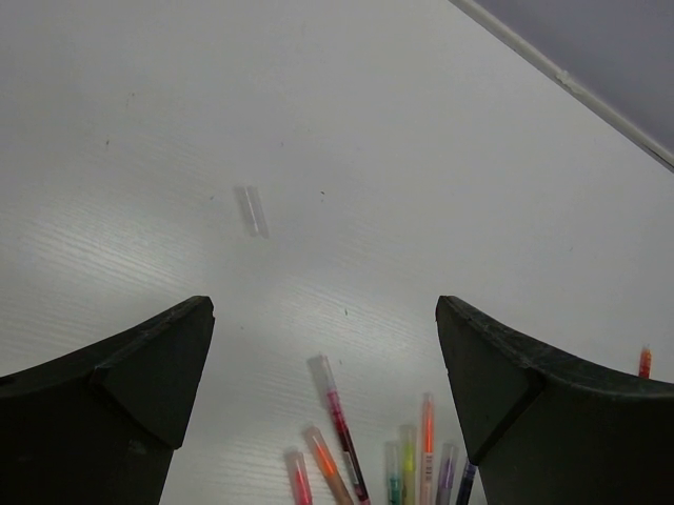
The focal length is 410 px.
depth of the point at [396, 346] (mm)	380
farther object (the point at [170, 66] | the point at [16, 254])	point at [170, 66]
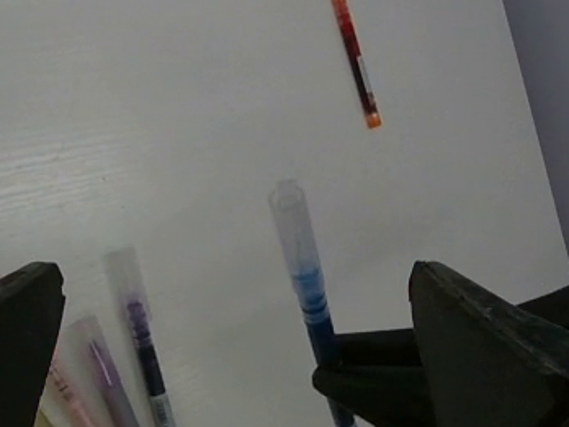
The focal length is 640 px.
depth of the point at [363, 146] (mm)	509
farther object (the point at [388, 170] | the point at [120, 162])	point at [388, 170]
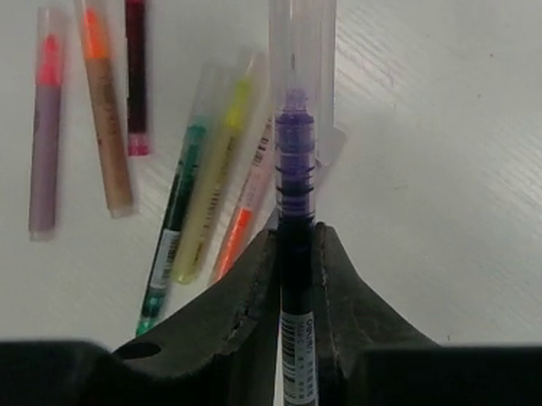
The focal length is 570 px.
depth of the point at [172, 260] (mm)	287
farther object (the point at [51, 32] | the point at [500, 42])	point at [51, 32]
